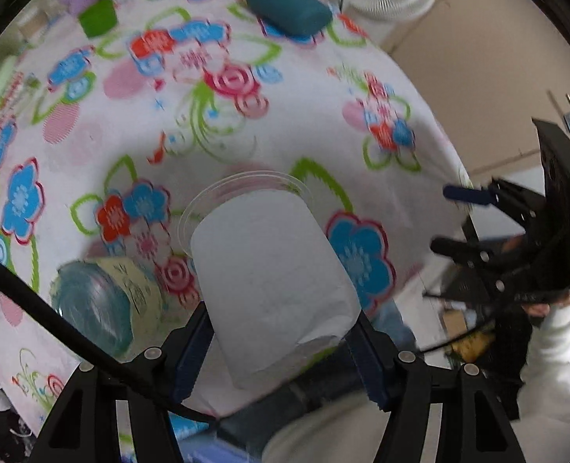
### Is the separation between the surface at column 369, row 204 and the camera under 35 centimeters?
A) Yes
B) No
A

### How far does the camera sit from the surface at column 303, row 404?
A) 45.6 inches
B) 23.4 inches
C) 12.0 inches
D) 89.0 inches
C

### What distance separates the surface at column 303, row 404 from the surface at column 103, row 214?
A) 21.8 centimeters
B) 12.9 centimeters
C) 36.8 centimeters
C

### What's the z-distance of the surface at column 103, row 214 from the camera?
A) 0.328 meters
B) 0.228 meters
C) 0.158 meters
C

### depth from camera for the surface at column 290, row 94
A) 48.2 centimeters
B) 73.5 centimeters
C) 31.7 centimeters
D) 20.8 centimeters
D

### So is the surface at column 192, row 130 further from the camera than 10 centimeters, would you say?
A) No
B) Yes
B

